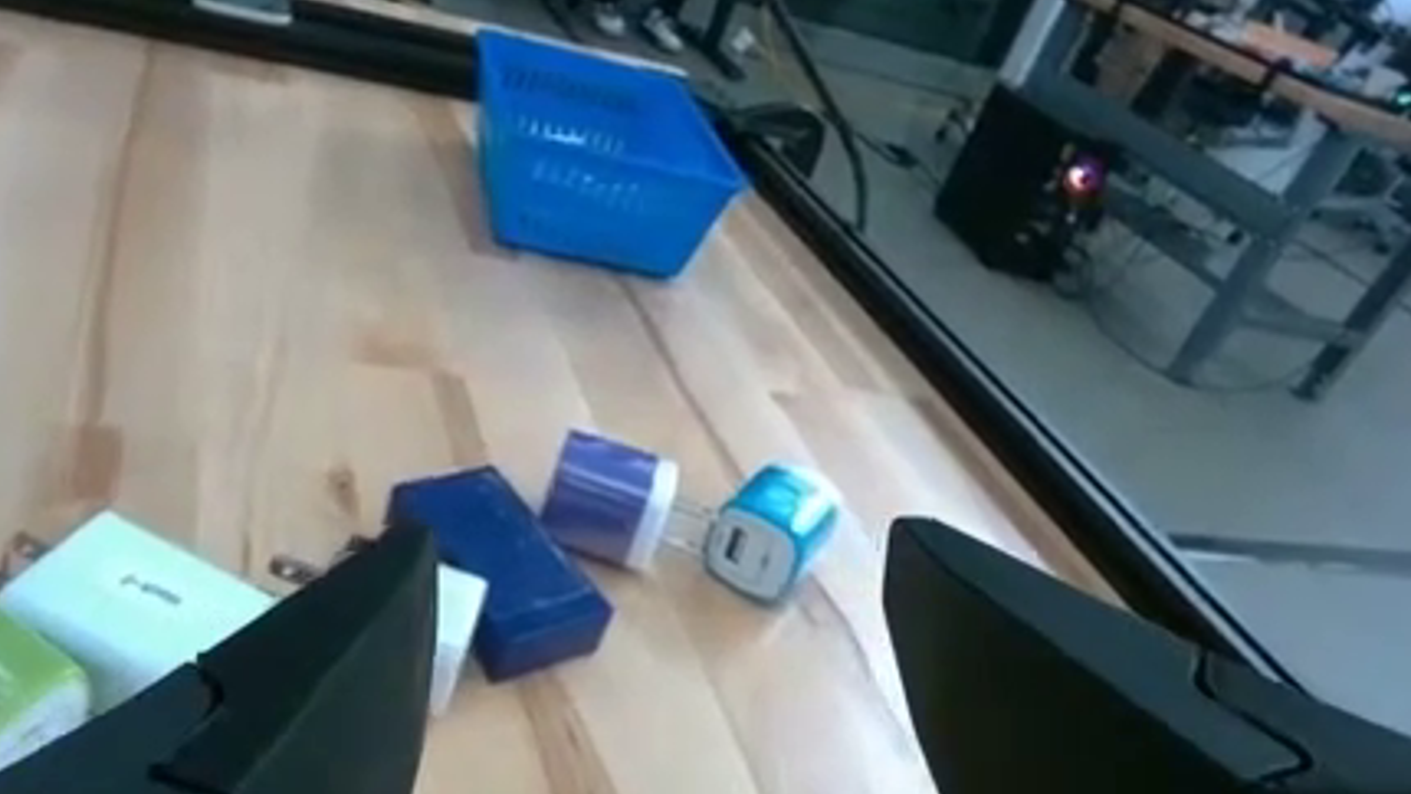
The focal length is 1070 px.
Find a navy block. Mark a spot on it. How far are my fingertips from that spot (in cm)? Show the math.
Where the fingertips would meet: pixel (689, 580), depth ≈ 10.9 cm
Navy block: pixel (543, 615), depth ≈ 26.7 cm
Ahead = object depth − fingertip depth = 26.7 − 10.9 = 15.8 cm
Right of the fingertips ≈ -2.1 cm
Down from the fingertips ≈ 3.6 cm
Straight-line distance = √(ahead² + right² + down²) = √(15.8² + (-2.1)² + 3.6²) = 16.3 cm
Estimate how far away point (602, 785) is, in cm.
24.9
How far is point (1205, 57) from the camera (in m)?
3.152
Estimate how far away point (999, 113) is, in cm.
345.9
